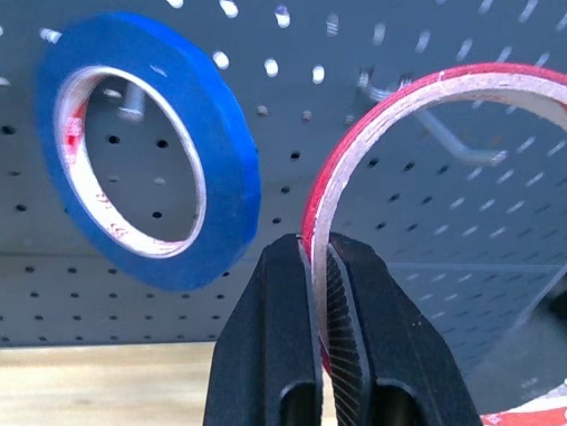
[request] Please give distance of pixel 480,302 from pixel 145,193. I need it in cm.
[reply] Around 31.8 cm.
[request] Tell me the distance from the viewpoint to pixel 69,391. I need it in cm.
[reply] 28.1 cm.
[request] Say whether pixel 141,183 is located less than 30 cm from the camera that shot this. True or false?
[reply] true
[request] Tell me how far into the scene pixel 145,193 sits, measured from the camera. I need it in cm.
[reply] Roughly 22.8 cm from the viewpoint.
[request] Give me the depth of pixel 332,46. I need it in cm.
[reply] About 20.9 cm.
